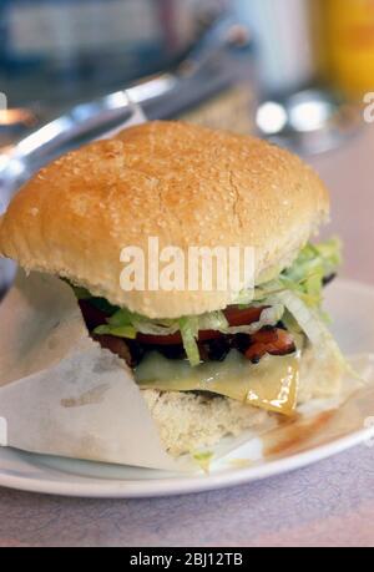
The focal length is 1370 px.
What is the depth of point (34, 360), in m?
0.467
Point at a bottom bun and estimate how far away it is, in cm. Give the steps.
Position in the image: (227, 413)
Opposite edges: (157, 428), (342, 373)
Span in the image = sqrt((342 - 157)**2 + (428 - 373)**2) = 193 px
True span ~ 6.8 cm
Distance from the camera = focal length * true span / span in the image = 1370 * 6.8 / 193 = 48.3 cm
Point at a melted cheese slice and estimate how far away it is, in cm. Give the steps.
Position in the image: (228, 379)
Opposite edges: (135, 371), (298, 384)
Span in the image = sqrt((298 - 135)**2 + (384 - 371)**2) = 164 px
True span ~ 5.8 cm
Distance from the camera = focal length * true span / span in the image = 1370 * 5.8 / 164 = 48.5 cm
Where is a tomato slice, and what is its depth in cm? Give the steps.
Position in the image: (207, 335)
Opposite edges: (142, 343), (262, 310)
Span in the image = sqrt((262 - 142)**2 + (343 - 310)**2) = 124 px
True span ~ 4.4 cm
Distance from the camera = focal length * true span / span in the image = 1370 * 4.4 / 124 = 48.6 cm
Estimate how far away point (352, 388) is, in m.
0.508
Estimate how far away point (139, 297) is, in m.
0.452
